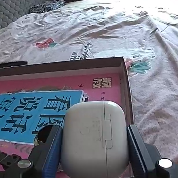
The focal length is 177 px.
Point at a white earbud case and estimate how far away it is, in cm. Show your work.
Position in the image: (95, 140)
Edges: (62, 142), (127, 139)
Apparent span = sqrt((127 - 62)^2 + (142 - 139)^2) = 65 px
Real span: about 4.0 cm
Depth = focal length * real span / apparent span = 177 * 4.0 / 65 = 10.9 cm
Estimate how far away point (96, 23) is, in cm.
66.1
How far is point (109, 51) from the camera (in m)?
0.434
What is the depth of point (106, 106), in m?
0.122
